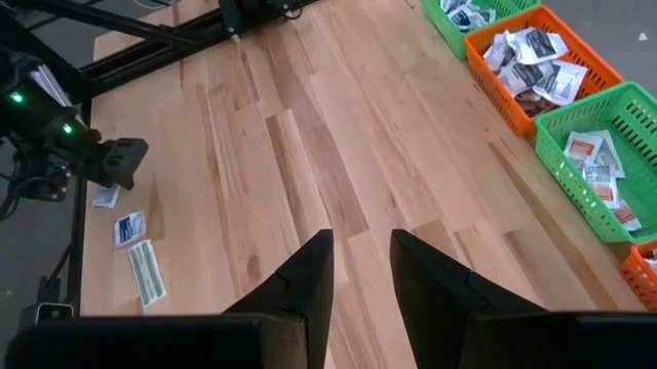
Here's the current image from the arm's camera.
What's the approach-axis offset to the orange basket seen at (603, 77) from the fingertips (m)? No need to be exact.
About 0.30 m.

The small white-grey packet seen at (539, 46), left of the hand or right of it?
Right, as far as I can tell.

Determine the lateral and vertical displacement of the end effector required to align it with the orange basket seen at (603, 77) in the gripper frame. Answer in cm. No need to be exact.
The gripper should go 29 cm right and 4 cm up.

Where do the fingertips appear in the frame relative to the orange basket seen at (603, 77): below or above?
In the frame, the fingertips are below the orange basket seen at (603, 77).

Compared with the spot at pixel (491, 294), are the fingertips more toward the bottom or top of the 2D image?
The fingertips are nearer the top of the 2D image than the spot at pixel (491, 294).

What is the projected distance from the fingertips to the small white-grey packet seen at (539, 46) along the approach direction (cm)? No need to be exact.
32 cm more.

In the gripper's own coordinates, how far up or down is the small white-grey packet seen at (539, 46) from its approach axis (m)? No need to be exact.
It's 0.07 m up.

